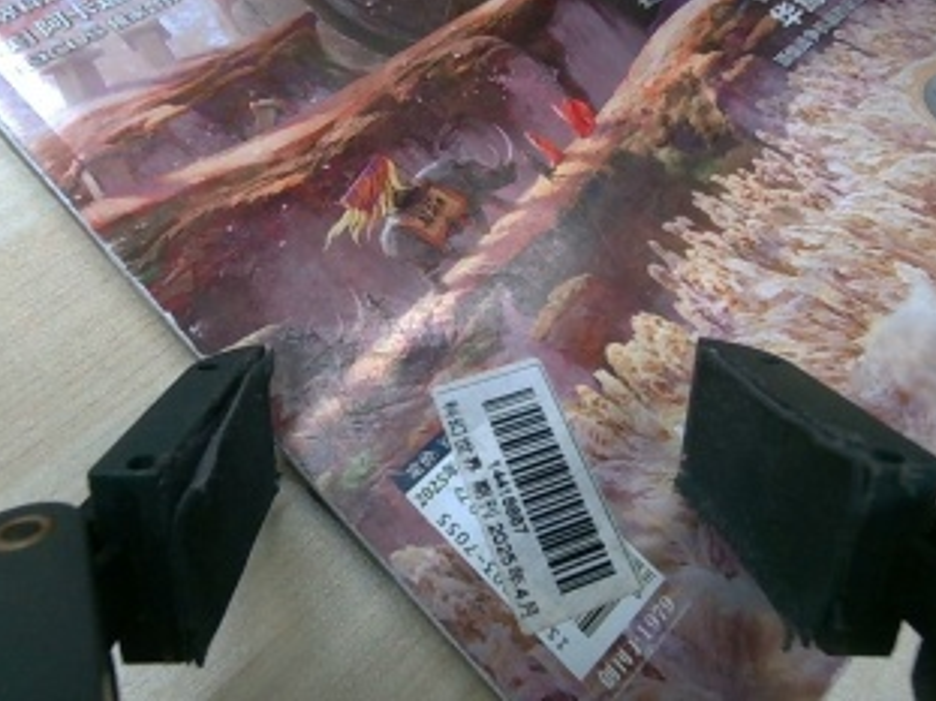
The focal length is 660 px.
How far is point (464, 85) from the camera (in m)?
0.144
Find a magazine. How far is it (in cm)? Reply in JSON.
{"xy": [468, 185], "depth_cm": 13.3}
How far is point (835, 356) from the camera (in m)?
0.120
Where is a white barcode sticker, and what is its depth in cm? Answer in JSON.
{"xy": [552, 540], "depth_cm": 10.4}
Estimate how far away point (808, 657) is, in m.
0.088
